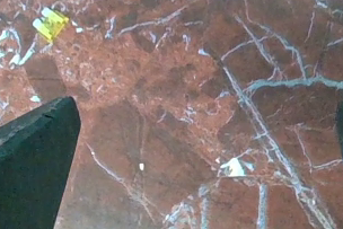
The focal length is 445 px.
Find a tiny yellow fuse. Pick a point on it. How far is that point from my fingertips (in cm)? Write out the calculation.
Where the fingertips would meet: at (192, 105), depth ≈ 14.9 cm
Tiny yellow fuse: at (49, 24), depth ≈ 27.5 cm
Forward = object depth − fingertip depth = 27.5 − 14.9 = 12.6 cm
Right of the fingertips ≈ -9.4 cm
Down from the fingertips ≈ -3.5 cm
Straight-line distance = √(forward² + right² + down²) = √(12.6² + (-9.4)² + (-3.5)²) = 16.1 cm
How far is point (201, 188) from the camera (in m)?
0.237
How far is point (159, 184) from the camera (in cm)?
24.1
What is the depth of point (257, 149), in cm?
23.7
